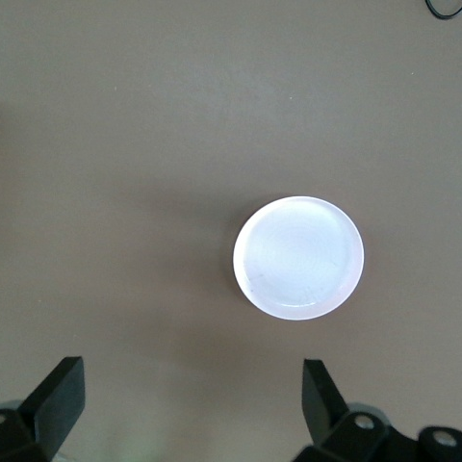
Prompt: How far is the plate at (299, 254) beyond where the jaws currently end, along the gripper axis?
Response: 37.7 cm

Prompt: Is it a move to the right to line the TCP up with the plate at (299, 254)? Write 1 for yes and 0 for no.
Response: 1

